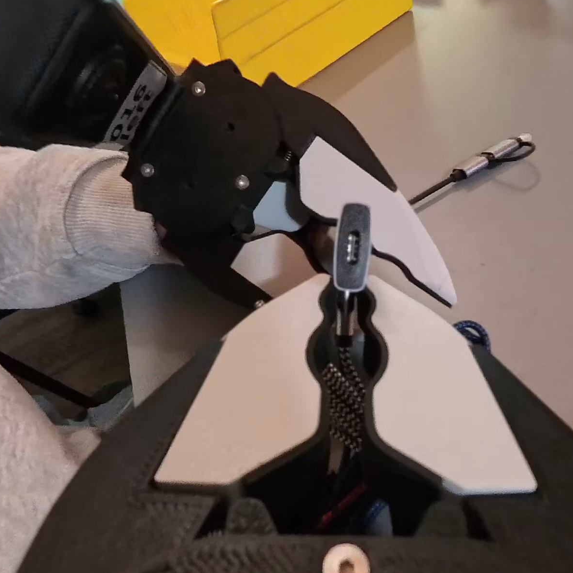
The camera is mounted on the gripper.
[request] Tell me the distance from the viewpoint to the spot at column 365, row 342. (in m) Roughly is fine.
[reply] About 0.10 meters
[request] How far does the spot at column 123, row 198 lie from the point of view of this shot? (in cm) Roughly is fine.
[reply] About 27 centimeters
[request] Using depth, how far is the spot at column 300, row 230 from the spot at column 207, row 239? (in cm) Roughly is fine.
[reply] About 5 centimeters
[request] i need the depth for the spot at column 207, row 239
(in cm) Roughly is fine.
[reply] About 18 centimeters
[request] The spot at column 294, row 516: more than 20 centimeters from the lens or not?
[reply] Nope
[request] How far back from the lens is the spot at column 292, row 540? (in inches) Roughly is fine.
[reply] About 2 inches
